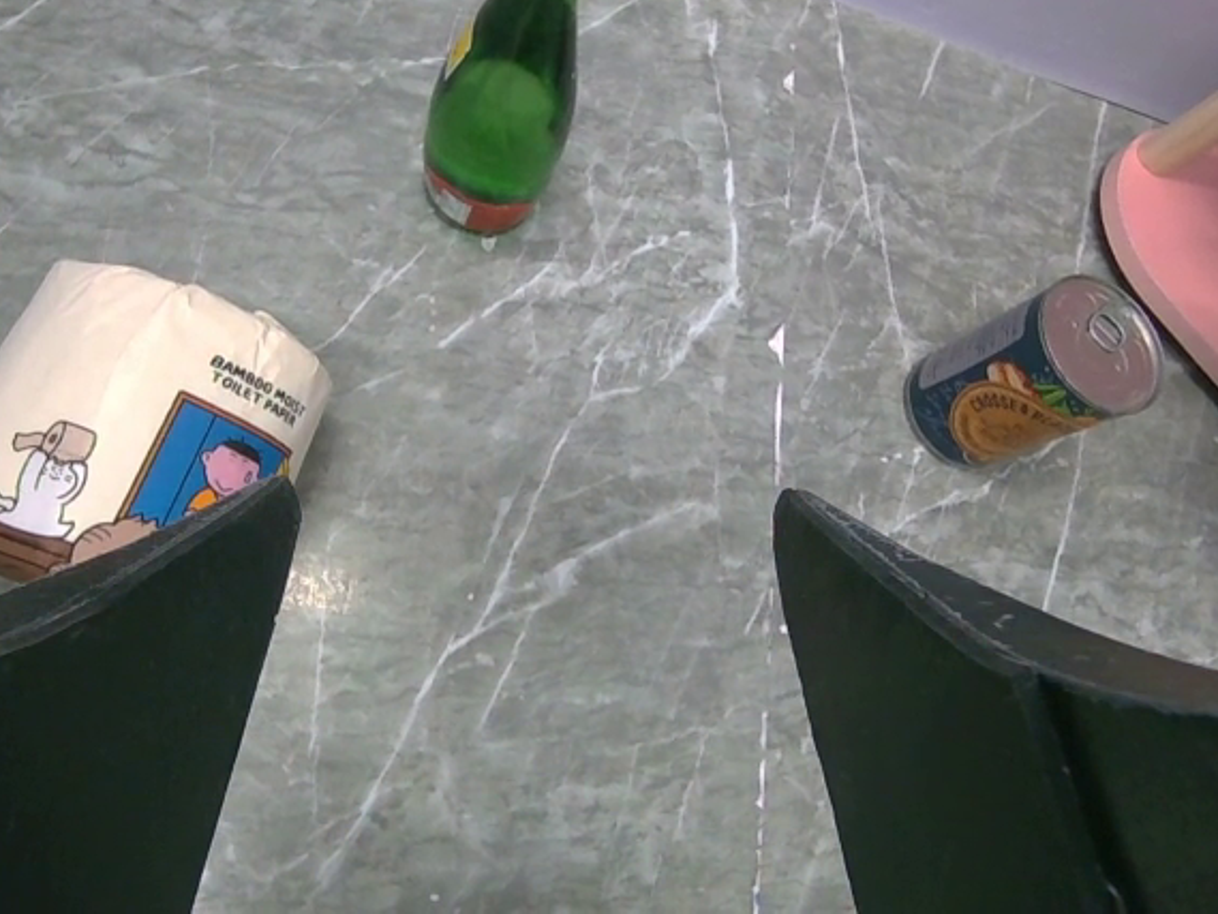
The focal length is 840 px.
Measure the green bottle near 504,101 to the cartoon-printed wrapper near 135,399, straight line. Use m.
~0.195 meters.
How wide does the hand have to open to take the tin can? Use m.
~0.068 meters.
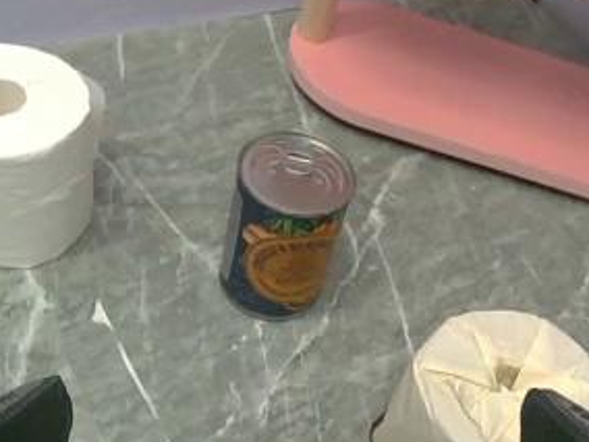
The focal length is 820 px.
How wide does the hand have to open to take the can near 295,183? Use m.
~0.067 meters.
